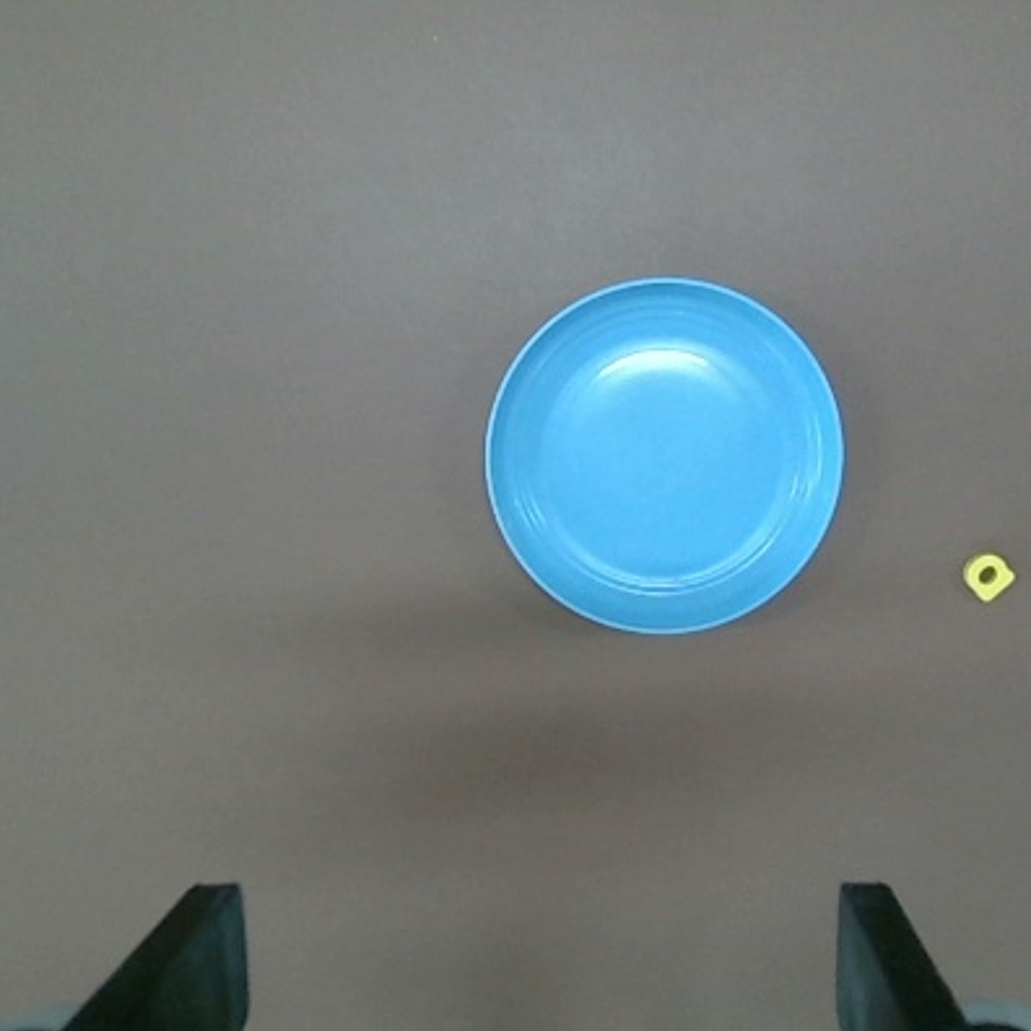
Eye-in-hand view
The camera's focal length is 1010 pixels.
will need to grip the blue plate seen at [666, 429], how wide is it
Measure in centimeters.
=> 19.6
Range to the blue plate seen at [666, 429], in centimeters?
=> 57.1
